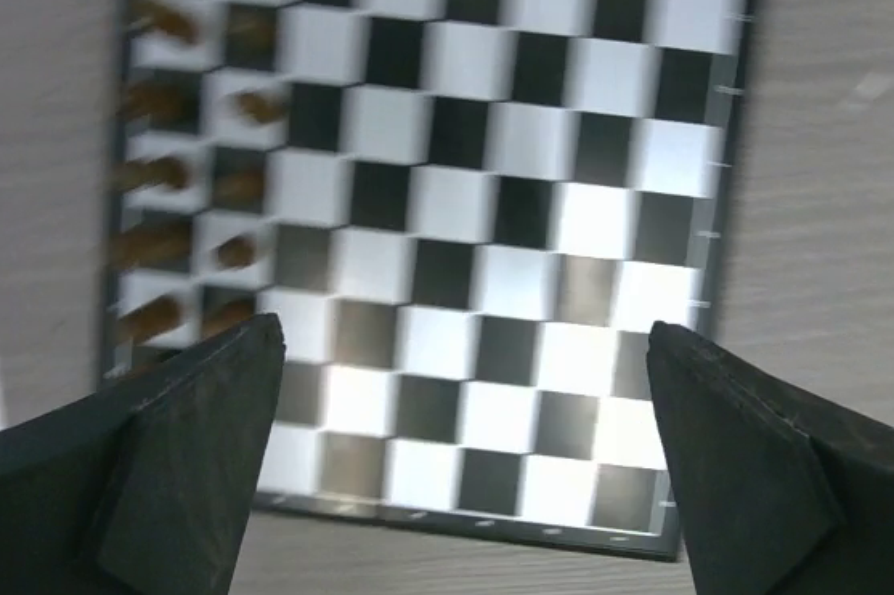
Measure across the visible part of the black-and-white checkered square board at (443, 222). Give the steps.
Physical size ≈ 26.0 cm
Opposite edges: (145, 189), (716, 254)
Size in the image = sqrt((716 - 145)^2 + (254 - 189)^2) = 575 px
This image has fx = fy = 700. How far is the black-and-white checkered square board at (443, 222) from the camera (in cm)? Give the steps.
Distance = focal length * physical size / size in the image = 700 * 26.0 / 575 = 31.7 cm
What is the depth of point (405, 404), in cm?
32.1
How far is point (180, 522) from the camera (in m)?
0.098
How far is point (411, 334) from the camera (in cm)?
31.7
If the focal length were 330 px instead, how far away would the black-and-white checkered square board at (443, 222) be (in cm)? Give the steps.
Distance = focal length * physical size / size in the image = 330 * 26.0 / 575 = 14.9 cm
